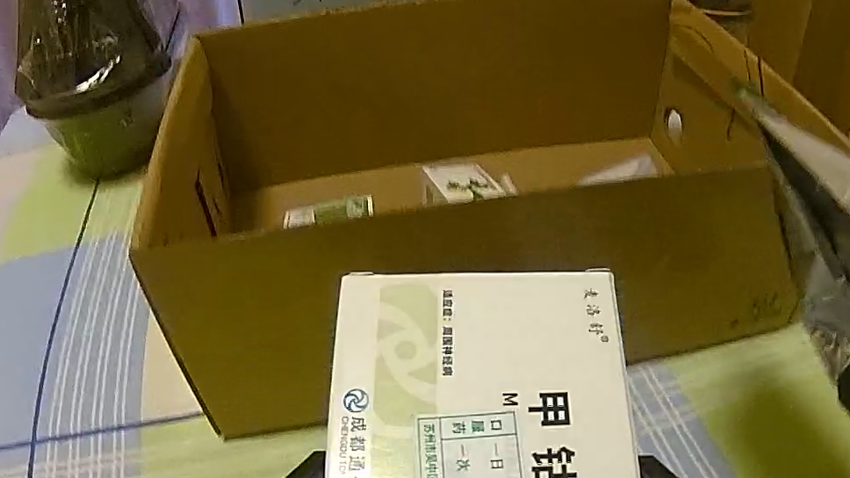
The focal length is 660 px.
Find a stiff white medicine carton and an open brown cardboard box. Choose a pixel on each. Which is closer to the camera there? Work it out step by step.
Stiff white medicine carton: pixel (484, 452), depth ≈ 14.3 cm
Open brown cardboard box: pixel (498, 240), depth ≈ 26.5 cm
Compare the depths: 14.3 < 26.5
Closer to the camera: stiff white medicine carton
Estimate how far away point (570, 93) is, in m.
0.467
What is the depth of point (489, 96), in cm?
45.2
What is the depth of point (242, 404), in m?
0.301
